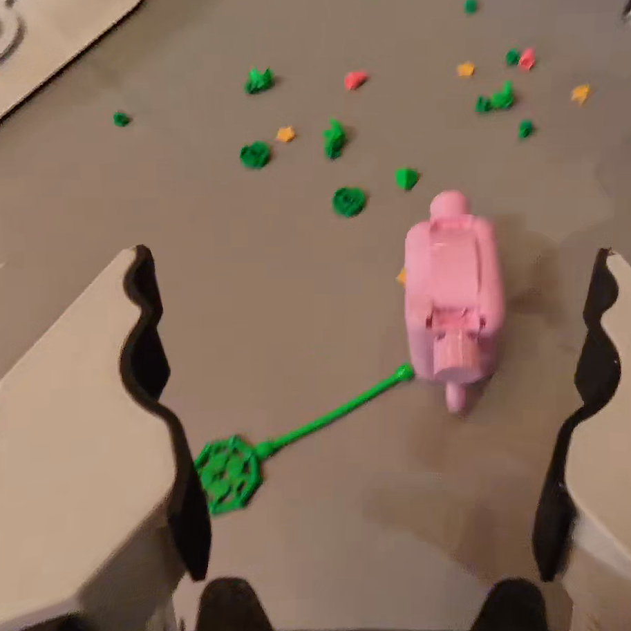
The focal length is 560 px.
Input: Range to the spot at (614, 540)?
Output: 6.2 cm
Input: Range to the spot at (616, 462)?
Output: 7.1 cm
Input: Range to the spot at (620, 332)?
Output: 9.4 cm
Input: Range to the spot at (325, 436)?
Output: 22.4 cm
Input: Range to the spot at (367, 92)?
Output: 31.4 cm
Input: Range to the spot at (557, 348)?
Output: 21.9 cm
Input: What's the camera depth reading for the spot at (164, 593)?
Output: 7.3 cm
Input: Can you estimate how far the spot at (325, 436) is from the spot at (367, 92)?
Output: 20.0 cm
